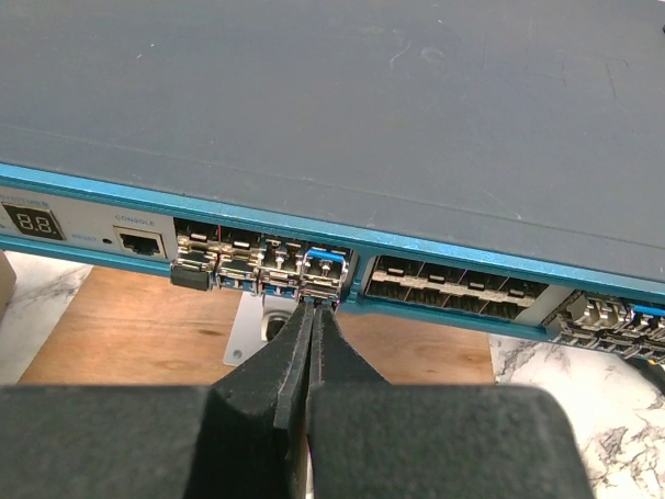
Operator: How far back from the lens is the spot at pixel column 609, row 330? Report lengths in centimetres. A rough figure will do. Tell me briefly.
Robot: Somewhere near 15cm.
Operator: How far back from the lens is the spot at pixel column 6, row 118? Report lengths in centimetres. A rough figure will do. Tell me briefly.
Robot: Somewhere near 14cm.
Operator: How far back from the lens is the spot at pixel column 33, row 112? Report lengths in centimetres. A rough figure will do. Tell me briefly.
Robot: Somewhere near 14cm.
